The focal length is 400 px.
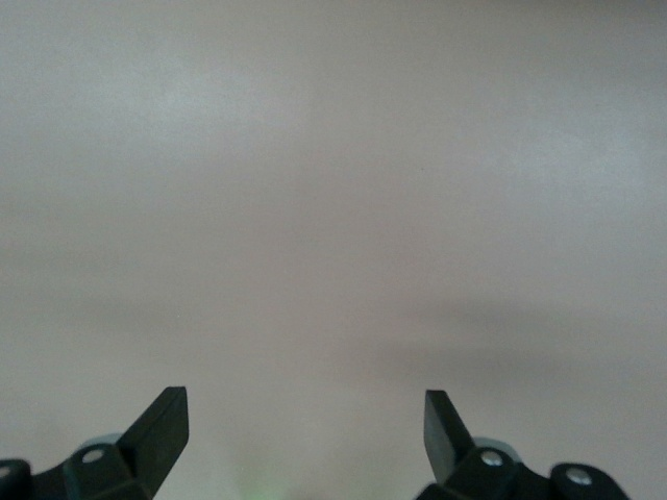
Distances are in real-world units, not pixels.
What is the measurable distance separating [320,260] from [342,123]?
19.1cm

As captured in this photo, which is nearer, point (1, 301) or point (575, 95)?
point (575, 95)

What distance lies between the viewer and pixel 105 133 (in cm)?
55.0

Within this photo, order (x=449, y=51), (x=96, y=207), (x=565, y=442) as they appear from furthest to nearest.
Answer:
(x=565, y=442), (x=96, y=207), (x=449, y=51)

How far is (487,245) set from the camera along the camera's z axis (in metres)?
0.566

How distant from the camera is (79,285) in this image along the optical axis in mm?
588

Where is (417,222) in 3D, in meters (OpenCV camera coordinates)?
(0.113, -0.041, 0.563)

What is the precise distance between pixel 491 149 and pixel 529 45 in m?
0.139

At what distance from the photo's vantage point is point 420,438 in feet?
2.027

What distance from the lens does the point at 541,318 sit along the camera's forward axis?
58.1cm

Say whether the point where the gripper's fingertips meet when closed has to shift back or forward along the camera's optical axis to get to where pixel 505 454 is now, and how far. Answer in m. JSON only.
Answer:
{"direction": "back", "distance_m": 0.057}

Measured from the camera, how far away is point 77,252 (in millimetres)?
579

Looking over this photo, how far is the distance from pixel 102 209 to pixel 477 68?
550 mm

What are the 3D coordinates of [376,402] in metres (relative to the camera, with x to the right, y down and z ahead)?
(0.062, 0.229, 0.611)

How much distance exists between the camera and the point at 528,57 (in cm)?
52.3

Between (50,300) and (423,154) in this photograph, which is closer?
(423,154)

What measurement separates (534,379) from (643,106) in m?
0.405

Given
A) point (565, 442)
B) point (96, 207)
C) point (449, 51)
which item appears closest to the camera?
point (449, 51)

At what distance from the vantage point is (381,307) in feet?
1.920

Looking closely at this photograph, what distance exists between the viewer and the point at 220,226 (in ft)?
1.868

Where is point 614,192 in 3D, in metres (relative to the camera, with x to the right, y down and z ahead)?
(0.383, -0.082, 0.549)

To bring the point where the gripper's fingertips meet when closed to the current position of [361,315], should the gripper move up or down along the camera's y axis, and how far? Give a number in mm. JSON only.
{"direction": "down", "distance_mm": 33}

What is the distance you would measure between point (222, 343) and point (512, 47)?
1.877 ft

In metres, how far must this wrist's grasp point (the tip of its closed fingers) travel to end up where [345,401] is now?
0.479

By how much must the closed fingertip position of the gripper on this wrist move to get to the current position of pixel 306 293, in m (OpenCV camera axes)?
(-0.031, 0.000, 0.420)

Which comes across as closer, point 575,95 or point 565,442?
point 575,95

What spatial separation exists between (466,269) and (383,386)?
21.5 centimetres
